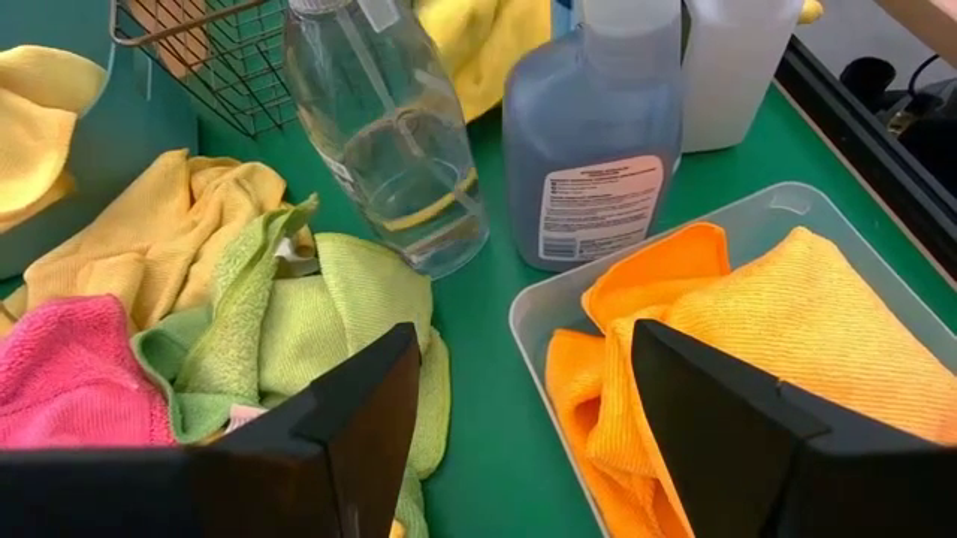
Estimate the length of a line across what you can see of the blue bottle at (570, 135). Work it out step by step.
Physical span ≈ 9.0 cm
Edges: (503, 135), (682, 135)
Apparent span = 682 - 503 = 179 px
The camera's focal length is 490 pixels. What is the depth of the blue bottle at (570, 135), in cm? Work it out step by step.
Distance = focal length * physical span / apparent span = 490 * 9.0 / 179 = 24.6 cm
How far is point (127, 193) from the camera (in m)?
0.34
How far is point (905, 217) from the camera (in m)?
0.32
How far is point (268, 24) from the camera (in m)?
0.53
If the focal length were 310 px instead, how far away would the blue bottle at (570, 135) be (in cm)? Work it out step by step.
Distance = focal length * physical span / apparent span = 310 * 9.0 / 179 = 15.6 cm
